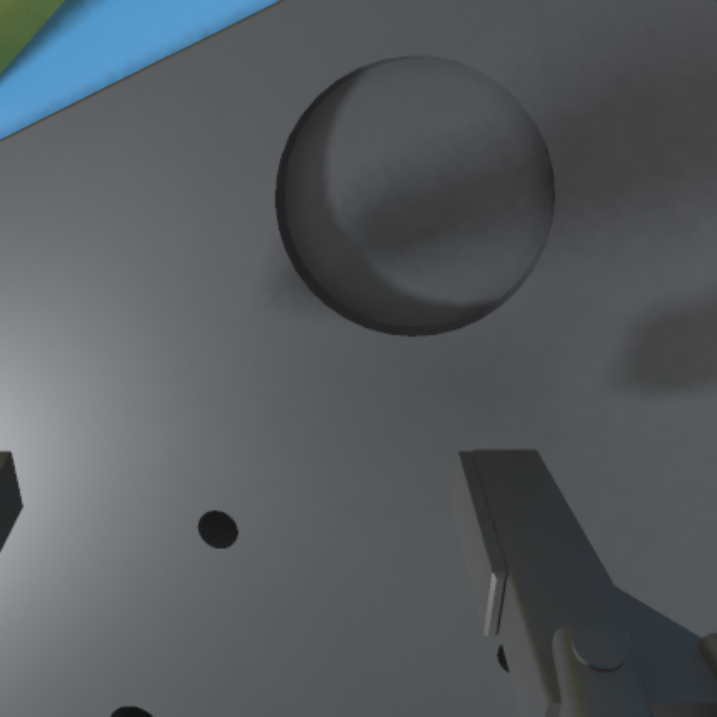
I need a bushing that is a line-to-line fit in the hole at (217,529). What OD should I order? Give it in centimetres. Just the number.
0.8
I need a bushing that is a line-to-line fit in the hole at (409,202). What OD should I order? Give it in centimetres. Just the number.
4.2
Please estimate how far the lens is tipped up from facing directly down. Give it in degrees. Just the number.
19
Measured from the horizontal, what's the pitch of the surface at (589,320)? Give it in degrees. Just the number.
0
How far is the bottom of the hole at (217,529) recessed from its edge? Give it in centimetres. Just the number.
0.7
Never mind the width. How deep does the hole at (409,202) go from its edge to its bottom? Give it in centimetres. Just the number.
0.6
